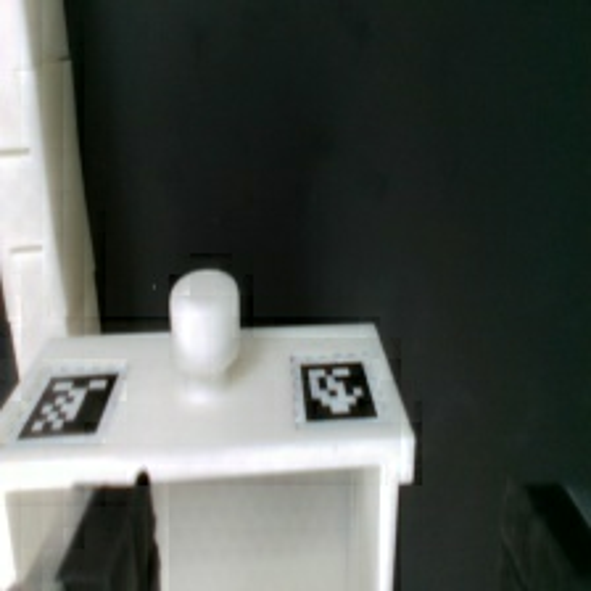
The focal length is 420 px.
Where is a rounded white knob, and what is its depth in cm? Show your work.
Position in the image: (204, 304)
Opposite edges: (172, 323), (238, 323)
Apparent size = 238 - 172 = 66 px
Real size ≈ 1.8 cm
Distance = focal length × real size / apparent size = 420 × 1.8 / 66 = 11.5 cm
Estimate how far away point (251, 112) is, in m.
0.18
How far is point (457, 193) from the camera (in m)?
0.19
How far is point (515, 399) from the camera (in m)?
0.22
